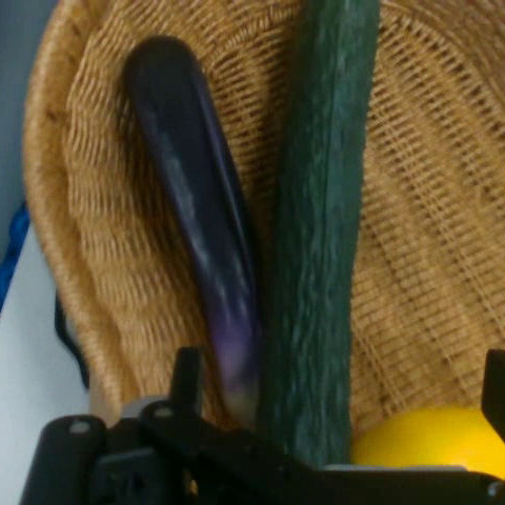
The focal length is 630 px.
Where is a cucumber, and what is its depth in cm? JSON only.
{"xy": [303, 410], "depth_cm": 23.9}
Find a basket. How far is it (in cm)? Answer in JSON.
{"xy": [462, 267], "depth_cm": 30.3}
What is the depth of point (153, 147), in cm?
29.8
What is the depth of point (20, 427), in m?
0.32
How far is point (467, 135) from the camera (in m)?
0.31
